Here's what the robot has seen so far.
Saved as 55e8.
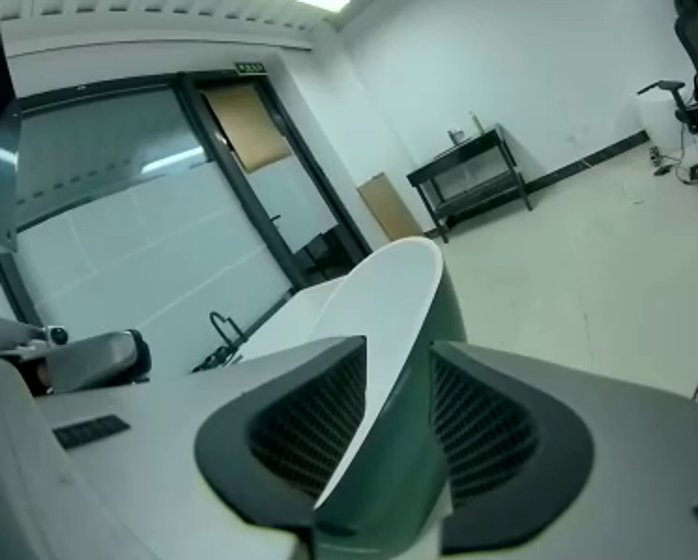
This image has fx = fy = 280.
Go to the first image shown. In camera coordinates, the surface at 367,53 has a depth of 2.5 m.
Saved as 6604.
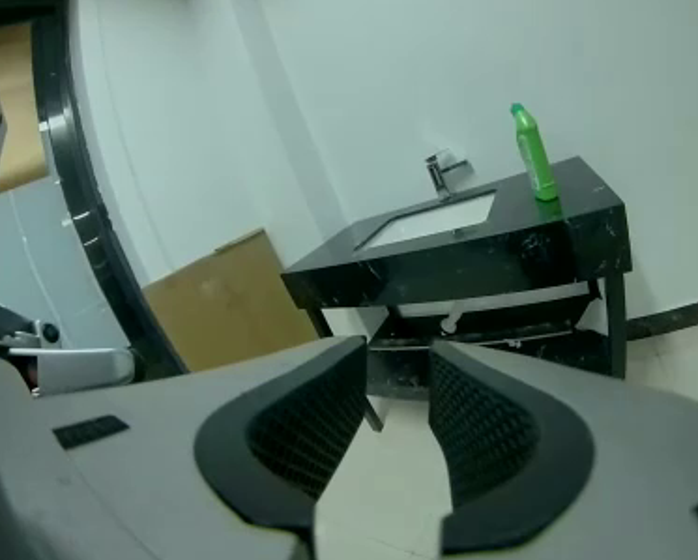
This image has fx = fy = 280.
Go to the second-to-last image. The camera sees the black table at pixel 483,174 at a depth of 2.6 m.
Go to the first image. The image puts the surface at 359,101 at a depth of 2.7 m.
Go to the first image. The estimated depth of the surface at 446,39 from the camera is 2.0 m.
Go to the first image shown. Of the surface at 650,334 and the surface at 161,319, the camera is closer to the surface at 650,334.
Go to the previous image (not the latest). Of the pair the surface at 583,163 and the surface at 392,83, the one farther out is the surface at 392,83.
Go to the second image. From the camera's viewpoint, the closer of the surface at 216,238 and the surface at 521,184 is the surface at 521,184.
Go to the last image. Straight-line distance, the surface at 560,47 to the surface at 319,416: 1.1 m.
